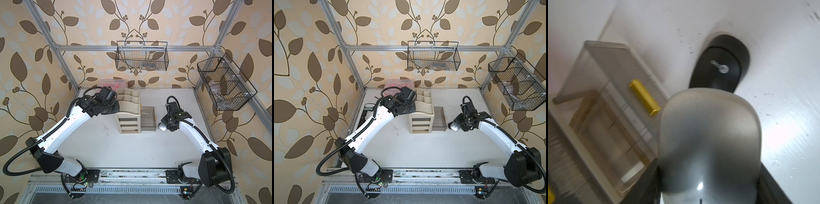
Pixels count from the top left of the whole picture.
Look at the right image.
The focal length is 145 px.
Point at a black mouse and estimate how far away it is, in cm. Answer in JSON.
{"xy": [721, 64], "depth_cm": 16.4}
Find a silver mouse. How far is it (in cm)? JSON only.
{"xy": [710, 136], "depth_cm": 7.7}
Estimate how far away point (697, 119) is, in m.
0.078
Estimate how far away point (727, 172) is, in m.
0.077
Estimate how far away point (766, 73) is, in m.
0.176
